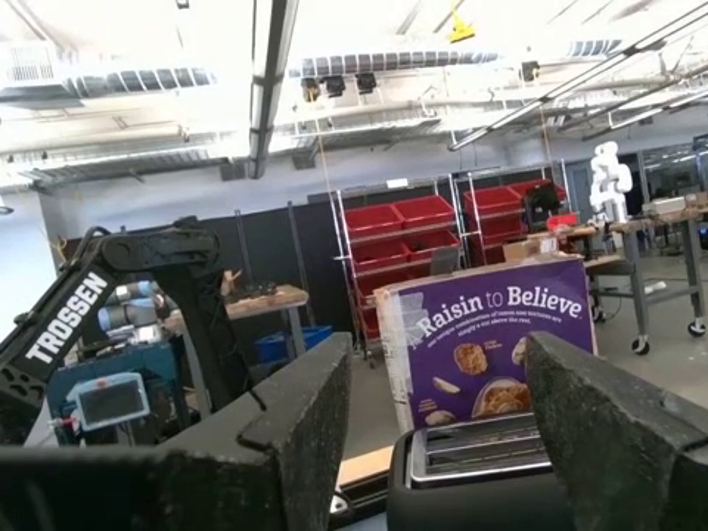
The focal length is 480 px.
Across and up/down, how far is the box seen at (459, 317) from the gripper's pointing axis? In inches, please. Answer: Move the gripper 2.1 inches to the right and 6.0 inches down.
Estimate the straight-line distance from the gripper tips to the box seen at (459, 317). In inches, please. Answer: The gap is 14.1 inches.
